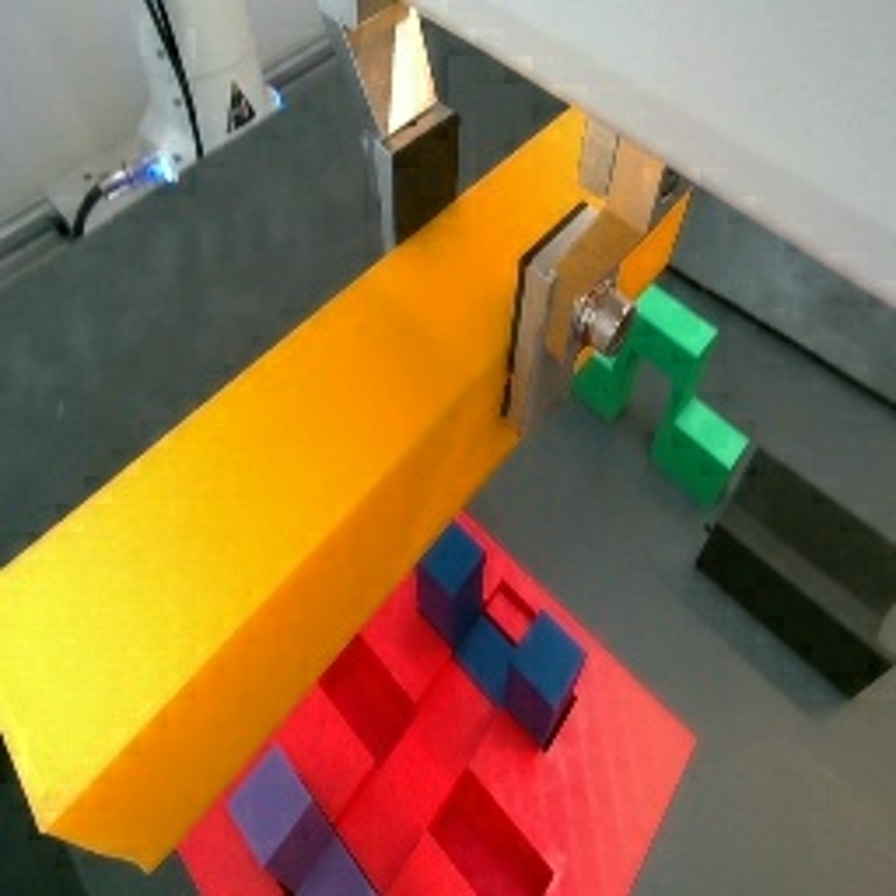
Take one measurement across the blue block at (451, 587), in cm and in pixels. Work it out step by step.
Physical span ~ 5.5 cm
Edges: (424, 615), (486, 553)
Span in pixels = sqrt((486 - 424)**2 + (615 - 553)**2) = 88 px
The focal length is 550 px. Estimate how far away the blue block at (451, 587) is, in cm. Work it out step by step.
Distance = focal length * physical span / span in pixels = 550 * 5.5 / 88 = 34.4 cm
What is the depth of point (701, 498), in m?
0.45
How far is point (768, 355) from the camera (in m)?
0.53
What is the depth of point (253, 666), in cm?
10.9
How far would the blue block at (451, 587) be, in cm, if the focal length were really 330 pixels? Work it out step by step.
Distance = focal length * physical span / span in pixels = 330 * 5.5 / 88 = 20.6 cm
